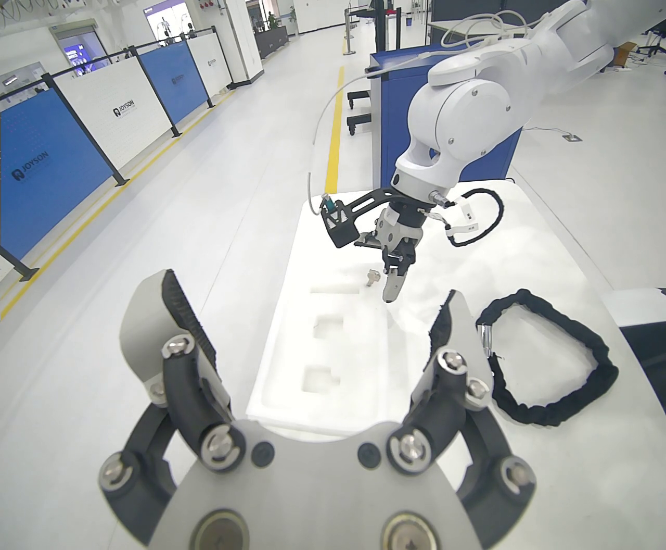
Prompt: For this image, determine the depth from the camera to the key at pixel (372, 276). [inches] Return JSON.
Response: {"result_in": 19}

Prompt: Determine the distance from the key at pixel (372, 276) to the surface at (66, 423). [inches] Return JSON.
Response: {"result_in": 60}

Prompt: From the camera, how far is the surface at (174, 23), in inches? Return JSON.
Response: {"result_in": 171}

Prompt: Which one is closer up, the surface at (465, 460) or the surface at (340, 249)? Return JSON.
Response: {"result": "surface at (465, 460)"}

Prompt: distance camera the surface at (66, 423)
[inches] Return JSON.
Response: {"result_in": 41}

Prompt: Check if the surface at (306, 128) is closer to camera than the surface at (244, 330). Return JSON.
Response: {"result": false}

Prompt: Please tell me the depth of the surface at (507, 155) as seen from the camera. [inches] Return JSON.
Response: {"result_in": 44}

